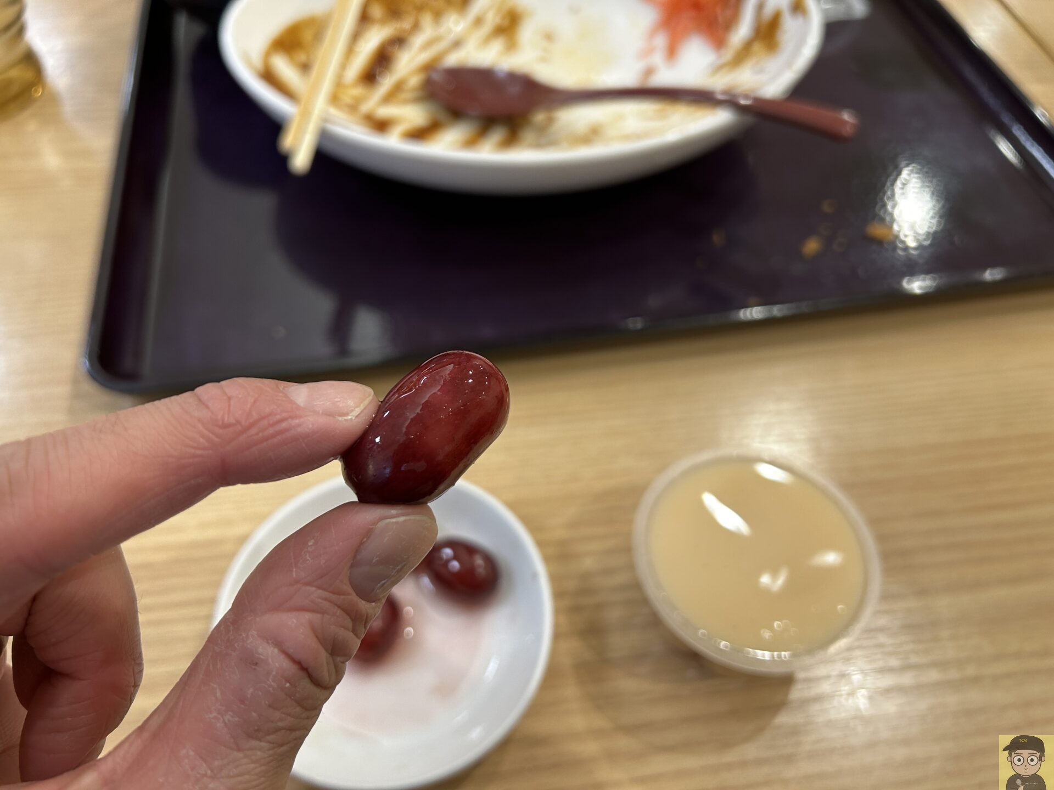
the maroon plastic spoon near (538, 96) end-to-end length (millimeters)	165
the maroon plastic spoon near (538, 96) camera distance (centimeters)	36.6
